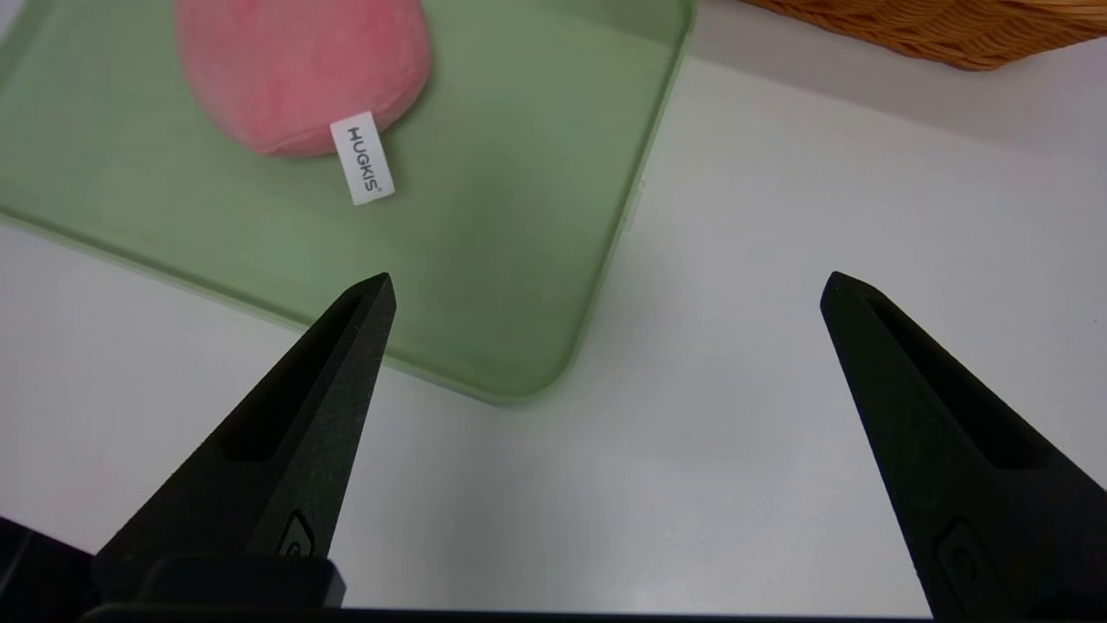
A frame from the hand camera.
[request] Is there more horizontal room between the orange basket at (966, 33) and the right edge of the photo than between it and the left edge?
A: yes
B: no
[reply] B
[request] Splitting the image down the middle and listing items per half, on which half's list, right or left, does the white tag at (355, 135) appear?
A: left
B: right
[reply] A
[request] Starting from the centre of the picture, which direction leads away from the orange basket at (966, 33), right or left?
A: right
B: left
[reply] B
